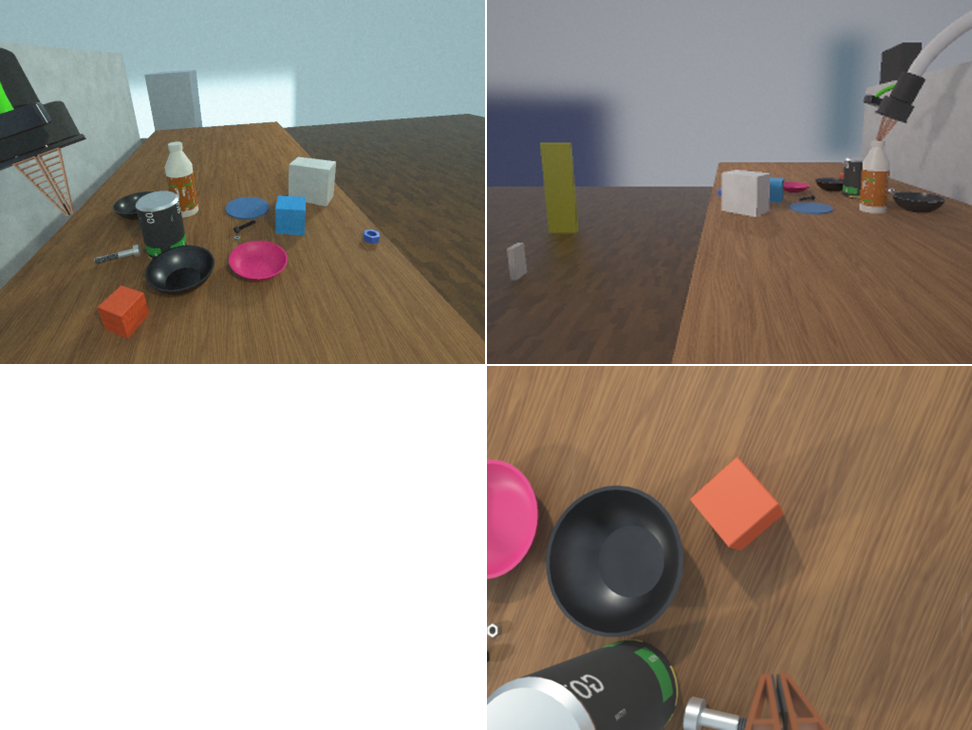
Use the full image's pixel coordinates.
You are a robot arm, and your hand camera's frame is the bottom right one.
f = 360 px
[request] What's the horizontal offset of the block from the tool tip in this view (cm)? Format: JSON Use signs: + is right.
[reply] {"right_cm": -1.0}
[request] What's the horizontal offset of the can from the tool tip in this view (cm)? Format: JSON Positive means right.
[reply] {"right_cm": -8.5}
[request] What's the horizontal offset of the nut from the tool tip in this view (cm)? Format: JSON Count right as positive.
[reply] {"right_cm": -21.8}
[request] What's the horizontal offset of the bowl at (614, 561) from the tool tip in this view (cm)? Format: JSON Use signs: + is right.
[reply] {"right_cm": -10.5}
